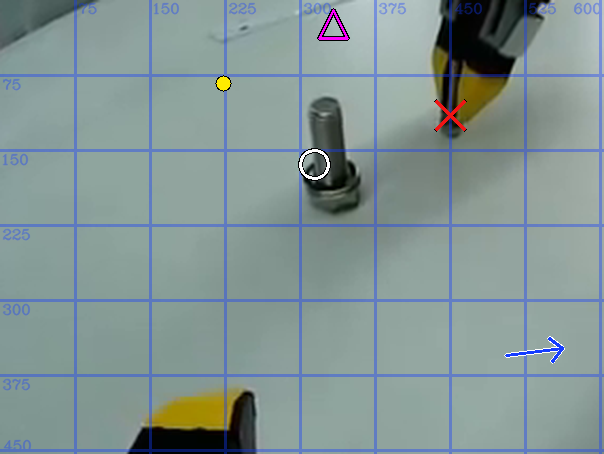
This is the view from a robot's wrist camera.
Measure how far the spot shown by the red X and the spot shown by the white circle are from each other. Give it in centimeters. 11.5 cm.
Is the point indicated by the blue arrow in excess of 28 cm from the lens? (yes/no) No.
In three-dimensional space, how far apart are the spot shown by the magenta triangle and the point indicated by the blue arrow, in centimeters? 46.7 cm.
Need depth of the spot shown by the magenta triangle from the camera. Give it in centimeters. 51.9 cm.
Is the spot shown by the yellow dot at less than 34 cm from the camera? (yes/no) No.
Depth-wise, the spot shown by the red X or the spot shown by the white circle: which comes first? The spot shown by the white circle.
